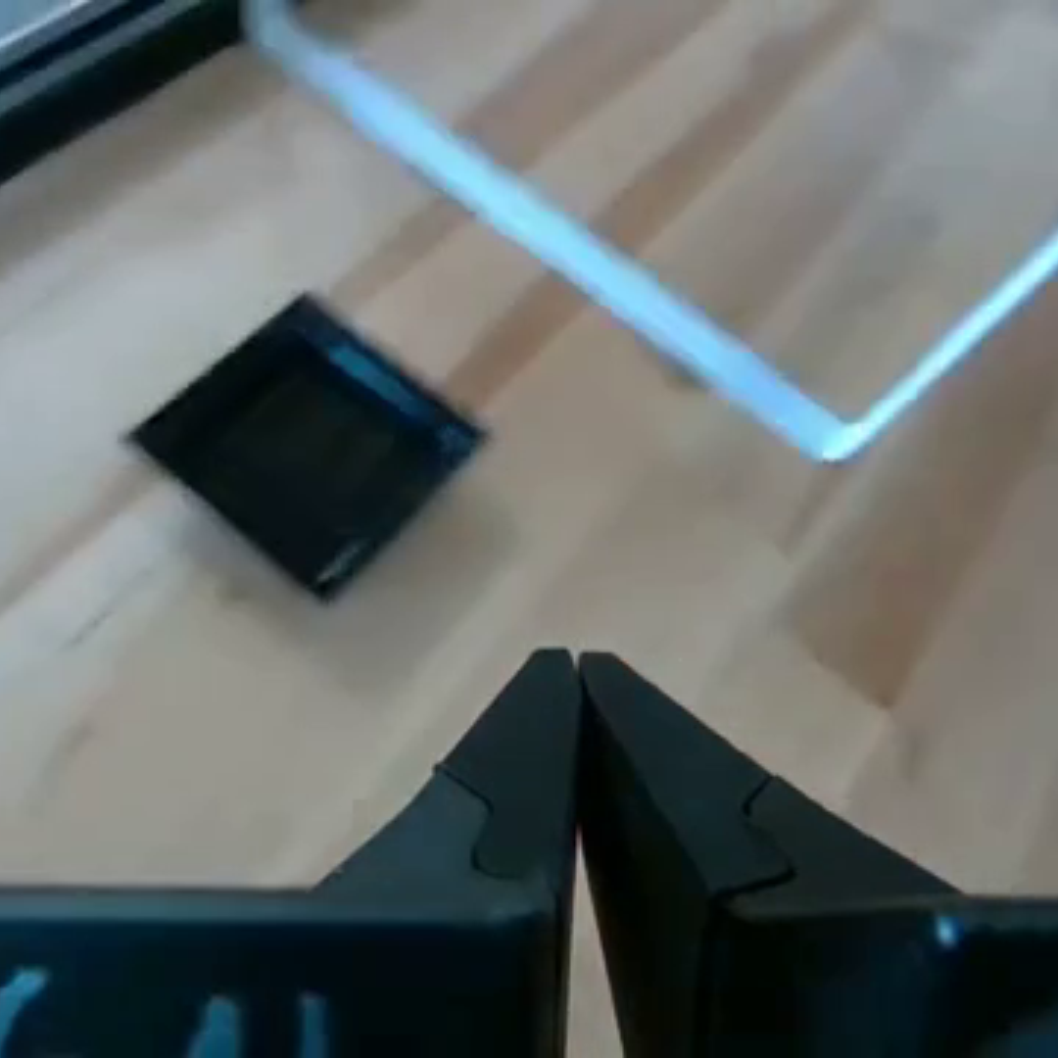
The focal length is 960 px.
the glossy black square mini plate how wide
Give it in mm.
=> That'd be about 58 mm.
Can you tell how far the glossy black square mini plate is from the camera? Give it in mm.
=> The depth is 236 mm.
